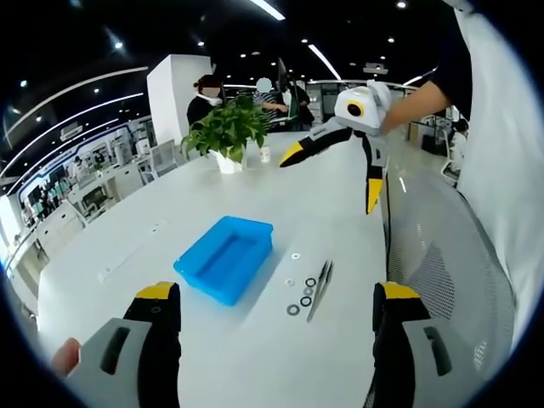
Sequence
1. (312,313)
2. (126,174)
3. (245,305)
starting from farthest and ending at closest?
1. (126,174)
2. (245,305)
3. (312,313)

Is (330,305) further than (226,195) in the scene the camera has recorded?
No

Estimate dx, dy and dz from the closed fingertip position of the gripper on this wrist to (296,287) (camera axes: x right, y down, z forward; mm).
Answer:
(30, 75, 151)

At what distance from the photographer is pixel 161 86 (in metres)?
2.323

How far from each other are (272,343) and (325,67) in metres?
6.130

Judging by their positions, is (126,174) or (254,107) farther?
(126,174)

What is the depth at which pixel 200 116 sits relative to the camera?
142.3cm

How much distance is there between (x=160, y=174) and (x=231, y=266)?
249.2 centimetres

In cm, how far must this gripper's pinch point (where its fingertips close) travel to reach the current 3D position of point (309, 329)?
14.7

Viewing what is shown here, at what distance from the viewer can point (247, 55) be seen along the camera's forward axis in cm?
318.9

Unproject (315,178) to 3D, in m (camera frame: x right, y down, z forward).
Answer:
(0.146, -0.097, 0.637)

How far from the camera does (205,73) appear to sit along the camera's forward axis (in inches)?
108.67

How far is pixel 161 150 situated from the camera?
6.920 ft

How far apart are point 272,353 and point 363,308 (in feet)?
0.471

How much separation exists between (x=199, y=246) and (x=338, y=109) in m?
0.343

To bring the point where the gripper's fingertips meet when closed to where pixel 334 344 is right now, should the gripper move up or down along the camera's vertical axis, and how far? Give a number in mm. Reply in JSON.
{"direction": "down", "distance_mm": 124}

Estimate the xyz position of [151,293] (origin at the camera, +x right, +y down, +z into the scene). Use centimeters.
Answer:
(-7.2, 5.2, 7.7)

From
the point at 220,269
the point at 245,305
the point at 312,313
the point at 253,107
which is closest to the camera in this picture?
the point at 312,313

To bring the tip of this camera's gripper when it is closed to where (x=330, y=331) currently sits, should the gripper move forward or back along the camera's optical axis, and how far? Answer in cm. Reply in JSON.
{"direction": "forward", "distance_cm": 7.6}

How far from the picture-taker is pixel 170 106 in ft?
8.159

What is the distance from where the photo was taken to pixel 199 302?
0.251m

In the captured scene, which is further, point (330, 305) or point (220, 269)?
point (220, 269)

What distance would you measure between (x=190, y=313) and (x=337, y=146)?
1.119 meters

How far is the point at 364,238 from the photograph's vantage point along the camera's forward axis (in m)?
0.340

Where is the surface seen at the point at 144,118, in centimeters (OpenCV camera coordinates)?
(-417.4, -273.6, 406.6)

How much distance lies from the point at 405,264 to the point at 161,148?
109.22 inches

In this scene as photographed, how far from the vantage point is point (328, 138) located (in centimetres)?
27.0
